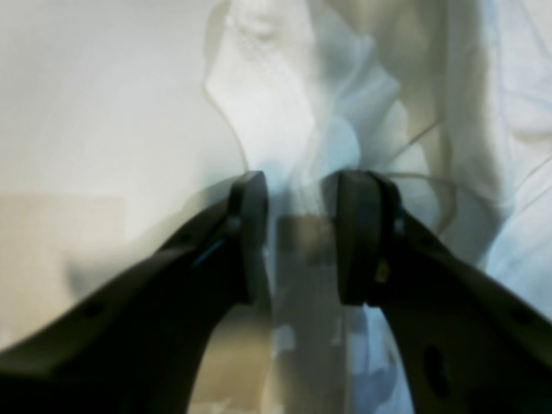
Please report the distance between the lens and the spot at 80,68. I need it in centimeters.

10.9 centimeters

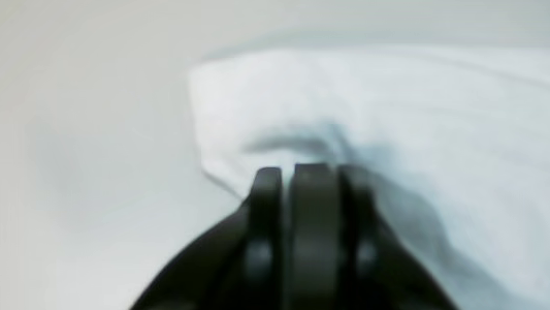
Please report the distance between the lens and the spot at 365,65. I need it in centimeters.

12.4 centimeters

